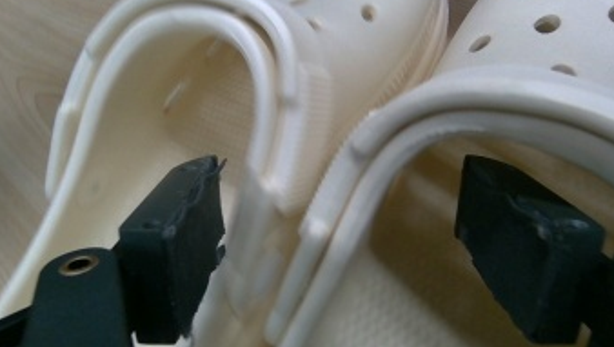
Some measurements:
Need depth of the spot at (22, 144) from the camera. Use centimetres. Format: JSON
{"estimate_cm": 23.9}
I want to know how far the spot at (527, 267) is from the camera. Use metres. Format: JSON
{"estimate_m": 0.072}
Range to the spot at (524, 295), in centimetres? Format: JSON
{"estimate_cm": 7.3}
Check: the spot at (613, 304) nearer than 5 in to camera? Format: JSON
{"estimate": true}
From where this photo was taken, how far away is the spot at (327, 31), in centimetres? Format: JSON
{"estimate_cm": 13.1}
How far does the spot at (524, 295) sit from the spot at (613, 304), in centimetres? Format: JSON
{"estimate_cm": 1.4}
